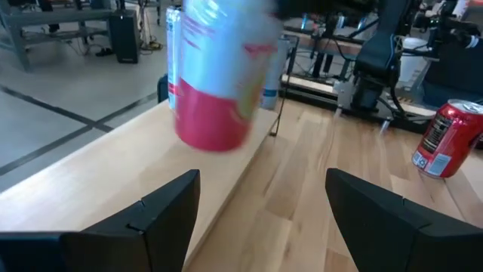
with the white can located at (281, 63) as reference, is the red can located at (453, 134) up or down in the image

down

Looking across the image horizontally, which side of the red can located at (453, 134) are the gripper fingers on?

left

Moving the red can located at (453, 134) toward the white can located at (281, 63): is that a move to the left or to the right in this view?

left

Does 0.5 m of forward motion overshoot the red can located at (453, 134), in terms of where the gripper's fingertips end up?

yes

